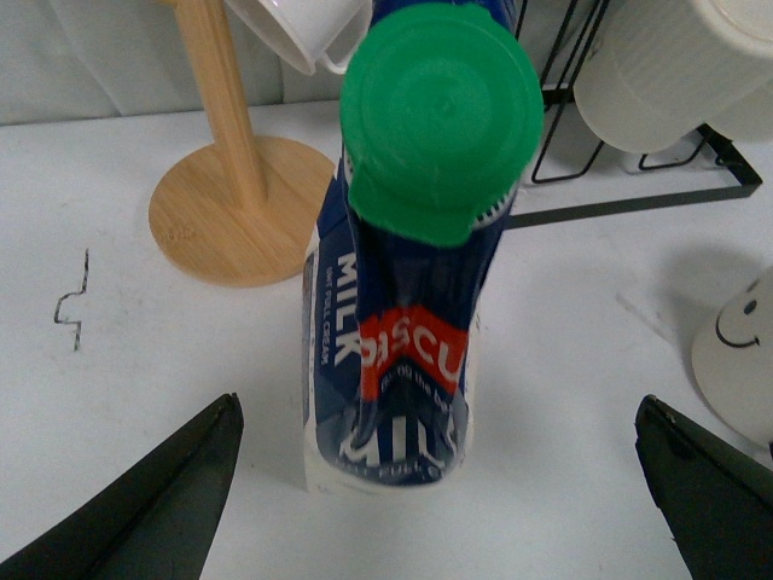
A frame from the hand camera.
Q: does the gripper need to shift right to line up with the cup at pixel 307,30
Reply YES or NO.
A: NO
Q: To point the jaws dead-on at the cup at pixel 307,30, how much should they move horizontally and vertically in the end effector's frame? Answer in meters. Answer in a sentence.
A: The alignment correction needed for the cup at pixel 307,30 in the gripper's frame is 0.044 meters left and 0.066 meters up.
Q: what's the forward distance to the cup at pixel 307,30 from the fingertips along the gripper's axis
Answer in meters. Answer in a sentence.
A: In the pointing direction, the distance still to close between the jaws and the cup at pixel 307,30 is 0.170 meters.
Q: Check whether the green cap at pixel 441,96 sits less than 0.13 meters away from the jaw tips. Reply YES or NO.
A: YES
